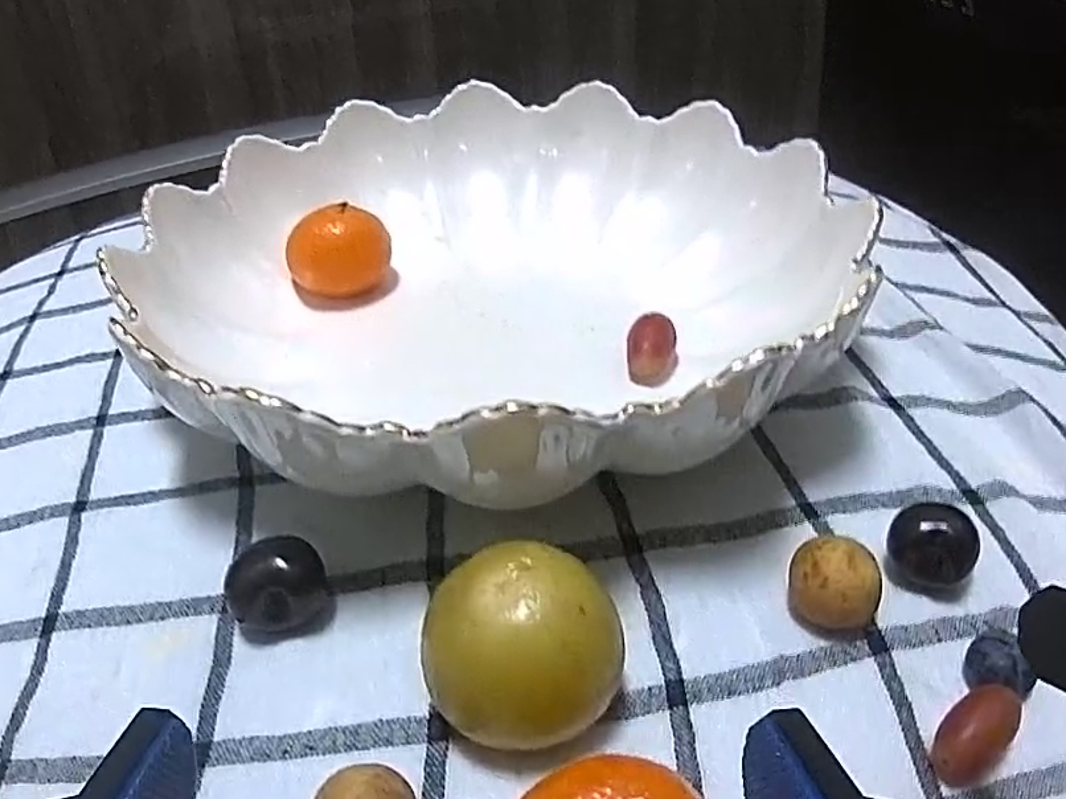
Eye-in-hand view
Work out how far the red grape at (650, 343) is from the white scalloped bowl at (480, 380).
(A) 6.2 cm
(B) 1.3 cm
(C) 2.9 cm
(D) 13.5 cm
(A)

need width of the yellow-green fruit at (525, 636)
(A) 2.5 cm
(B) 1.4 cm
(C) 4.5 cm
(C)

